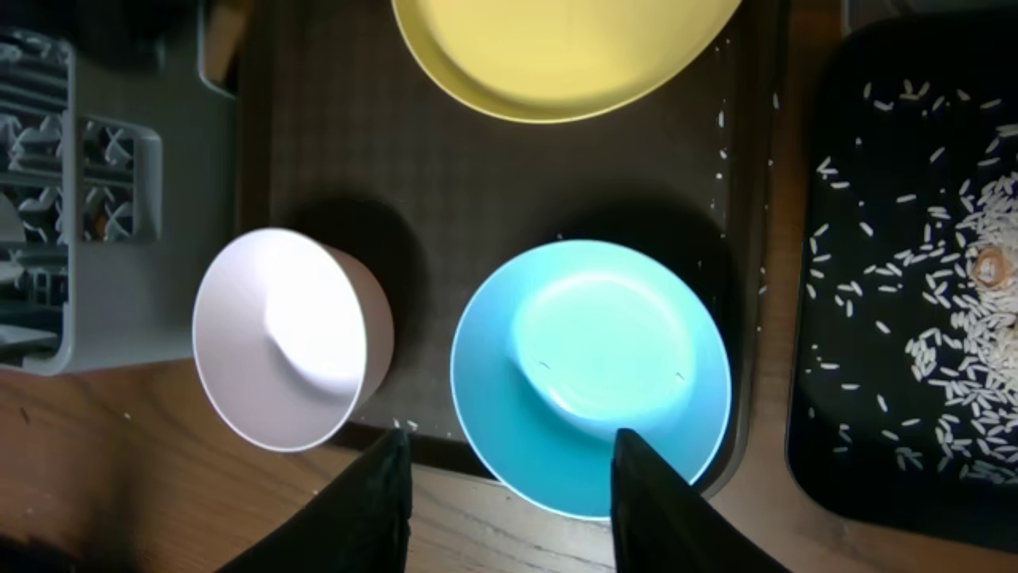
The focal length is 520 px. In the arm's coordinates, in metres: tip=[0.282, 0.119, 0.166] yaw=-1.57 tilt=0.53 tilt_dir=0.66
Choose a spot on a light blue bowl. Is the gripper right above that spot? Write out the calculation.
Light blue bowl: at (589, 347)
Where the gripper would land: (622, 350)
Error right in the image: about -0.017 m
Error up in the image: about 0.000 m
Image right, in the arm's axes = (cos(yaw), sin(yaw)) = (cos(-1.57), sin(-1.57)) = (0.001, -1.000)
Image up, in the arm's axes = (-sin(yaw), cos(yaw)) = (1.000, 0.001)
Move = error right * image right + error up * image up = -0.017 * (0.001, -1.000) + 0.000 * (1.000, 0.001) = (0.000, 0.017) m
Goal = tip + move = (0.282, 0.119) + (0.000, 0.017) = (0.282, 0.136) m
Length of the move = sqrt(0.000^2 + 0.017^2) = 0.017 m
Lined up (within 0.02 m)? 0.017 < 0.02, so yes
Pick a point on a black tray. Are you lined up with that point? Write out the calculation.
Black tray: at (430, 185)
Where the gripper would land: (622, 350)
Error right in the image: about -0.108 m
Error up in the image: about 0.087 m
Image right, in the arm's axes = (cos(yaw), sin(yaw)) = (cos(-1.57), sin(-1.57)) = (0.001, -1.000)
Image up, in the arm's axes = (-sin(yaw), cos(yaw)) = (1.000, 0.001)
Move = error right * image right + error up * image up = -0.108 * (0.001, -1.000) + 0.087 * (1.000, 0.001) = (0.087, 0.108) m
Goal = tip + move = (0.282, 0.119) + (0.087, 0.108) = (0.369, 0.227) m
Length of the move = sqrt(0.087^2 + 0.108^2) = 0.139 m
Lined up (within 0.02 m)? 0.139 >= 0.02, so no
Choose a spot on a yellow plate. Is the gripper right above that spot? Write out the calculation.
Yellow plate: at (538, 61)
Where the gripper would land: (622, 350)
Error right in the image: about -0.044 m
Error up in the image: about 0.147 m
Image right, in the arm's axes = (cos(yaw), sin(yaw)) = (cos(-1.57), sin(-1.57)) = (0.001, -1.000)
Image up, in the arm's axes = (-sin(yaw), cos(yaw)) = (1.000, 0.001)
Move = error right * image right + error up * image up = -0.044 * (0.001, -1.000) + 0.147 * (1.000, 0.001) = (0.147, 0.044) m
Goal = tip + move = (0.282, 0.119) + (0.147, 0.044) = (0.429, 0.163) m
Length of the move = sqrt(0.147^2 + 0.044^2) = 0.153 m
Lined up (within 0.02 m)? 0.153 >= 0.02, so no
